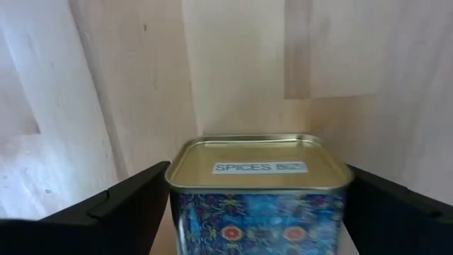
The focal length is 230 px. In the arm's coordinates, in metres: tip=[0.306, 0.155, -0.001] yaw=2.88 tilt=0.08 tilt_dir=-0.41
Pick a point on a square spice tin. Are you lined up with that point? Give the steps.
Square spice tin: pixel (258, 185)
Spot straight below the gripper: (249, 169)
Error right in the image ≈ 0.003 m
Error up in the image ≈ 0.008 m, ignoring height (the point only appears below the landing spot because of the viewpoint)
Image right, in the arm's axes = (cos(yaw), sin(yaw)) = (cos(2.88), sin(2.88)) = (-0.966, 0.259)
Image up, in the arm's axes = (-sin(yaw), cos(yaw)) = (-0.259, -0.966)
Move = error right × image right + error up × image up = 0.003 × (-0.966, 0.259) + 0.008 × (-0.259, -0.966) = (-0.005, -0.007) m
Goal = tip + move = (0.306, 0.155) + (-0.005, -0.007) = (0.301, 0.148) m
Length of the move = √((-0.005)² + (-0.007)²) = 0.009 m
Lined up (within 0.02 m)? 0.009 < 0.02, so yes
